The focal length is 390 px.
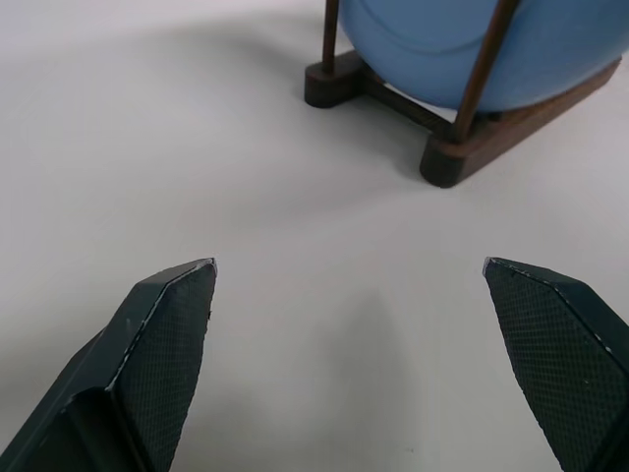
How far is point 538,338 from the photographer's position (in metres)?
0.079

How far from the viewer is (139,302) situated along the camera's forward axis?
0.070 meters

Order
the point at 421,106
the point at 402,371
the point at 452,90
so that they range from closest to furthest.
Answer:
the point at 402,371, the point at 452,90, the point at 421,106

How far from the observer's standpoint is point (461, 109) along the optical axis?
0.601 feet

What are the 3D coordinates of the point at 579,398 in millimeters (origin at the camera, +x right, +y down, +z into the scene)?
(46, 28, 67)

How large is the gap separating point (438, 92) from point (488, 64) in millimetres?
35

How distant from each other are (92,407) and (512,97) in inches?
7.63

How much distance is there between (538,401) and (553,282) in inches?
1.00

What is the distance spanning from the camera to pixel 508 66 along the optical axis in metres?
0.162

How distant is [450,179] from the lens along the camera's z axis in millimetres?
200

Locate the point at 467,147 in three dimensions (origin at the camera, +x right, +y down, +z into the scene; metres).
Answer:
(0.079, -0.046, 0.200)

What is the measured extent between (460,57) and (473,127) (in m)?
0.049

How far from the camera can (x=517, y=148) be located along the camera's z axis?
0.238 metres

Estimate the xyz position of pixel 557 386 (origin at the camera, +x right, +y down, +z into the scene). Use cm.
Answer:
(4.6, 2.9, 7.3)

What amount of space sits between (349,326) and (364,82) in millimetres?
172

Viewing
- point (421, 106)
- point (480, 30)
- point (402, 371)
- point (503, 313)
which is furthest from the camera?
point (421, 106)

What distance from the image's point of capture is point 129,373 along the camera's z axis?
59 millimetres

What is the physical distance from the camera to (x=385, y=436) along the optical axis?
0.115 meters

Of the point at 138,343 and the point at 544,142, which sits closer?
the point at 138,343

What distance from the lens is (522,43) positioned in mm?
152

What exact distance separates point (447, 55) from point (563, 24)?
0.046m

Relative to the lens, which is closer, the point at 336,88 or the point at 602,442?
the point at 602,442

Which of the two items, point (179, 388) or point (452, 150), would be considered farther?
point (452, 150)
